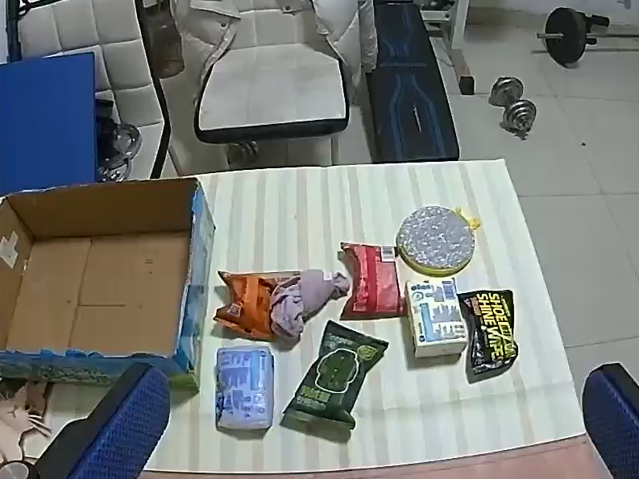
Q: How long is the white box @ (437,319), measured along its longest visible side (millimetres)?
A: Approx. 93 millimetres.
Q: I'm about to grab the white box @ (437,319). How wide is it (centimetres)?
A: Approx. 6.3 centimetres.
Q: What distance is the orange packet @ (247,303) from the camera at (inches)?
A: Approx. 23.1 inches.
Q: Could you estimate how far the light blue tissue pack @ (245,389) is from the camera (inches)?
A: Approx. 20.6 inches.
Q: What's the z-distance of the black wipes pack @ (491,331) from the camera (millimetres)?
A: Approx. 592 millimetres.
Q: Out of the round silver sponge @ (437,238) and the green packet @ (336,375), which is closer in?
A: The green packet.
